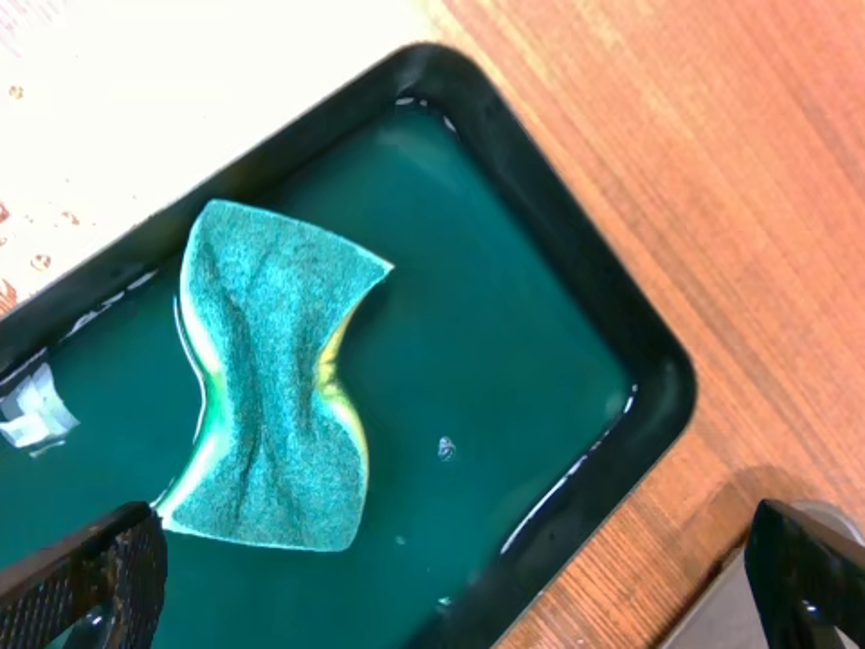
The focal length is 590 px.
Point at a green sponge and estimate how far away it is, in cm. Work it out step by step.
Position in the image: (278, 278)
Endpoints: (256, 546), (291, 221)
Apparent size = sqrt((291 - 256)^2 + (546 - 221)^2) = 327 px
Real size ≈ 10.8 cm
Distance from the camera = focal length * real size / apparent size = 590 * 10.8 / 327 = 19.5 cm
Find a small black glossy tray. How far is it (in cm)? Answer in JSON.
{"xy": [426, 73], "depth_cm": 23.2}
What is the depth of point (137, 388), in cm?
21.1
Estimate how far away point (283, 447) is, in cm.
19.5
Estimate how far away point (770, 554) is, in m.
0.089
